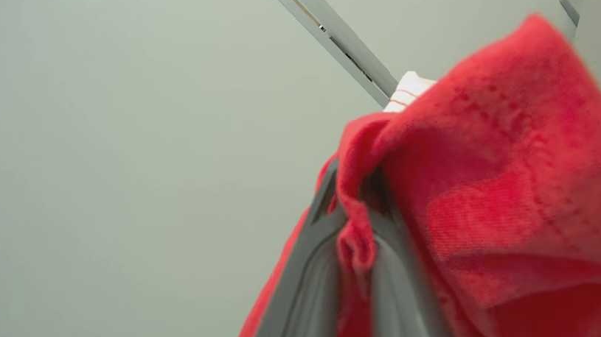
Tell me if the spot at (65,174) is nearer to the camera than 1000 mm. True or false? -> True
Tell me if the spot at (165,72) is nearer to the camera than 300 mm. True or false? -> False
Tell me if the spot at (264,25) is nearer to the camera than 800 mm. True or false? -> True
